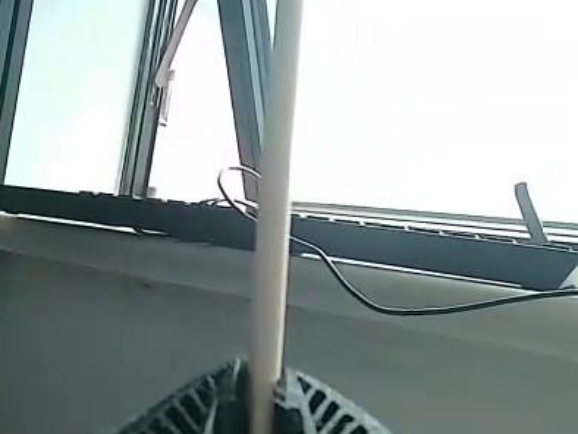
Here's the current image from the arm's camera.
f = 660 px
Along the viewing direction, how far away is the surface at (100,93)? (in meters) Tell me briefly.
That's 0.703 m.
I'd like to know the distance between the surface at (458,395) and the surface at (100,93). (in meters) Tell me briefly.
Roughly 0.502 m in a straight line.
what's the real distance the surface at (464,346) to the surface at (78,41)
(in meters) Tell me briefly.
roughly 0.503 m
Estimate the distance between the camera and the surface at (5,298). (in meters) Tell me briefly.
The surface at (5,298) sits about 0.629 m away.
Depth estimate for the surface at (458,395), please. (in meters) Tell me briefly.
It's roughly 0.363 m from the lens.
whether the surface at (547,381) is farther from the viewer than the surface at (90,254)
(yes/no)
No
Estimate how far from the lens the surface at (78,41) is. (in meters) Tell me briefly.
It's roughly 0.677 m from the lens.
In this picture, how far from the camera is the surface at (464,346)? (in meters) Tell me briefly.
I'd say 0.363 m.
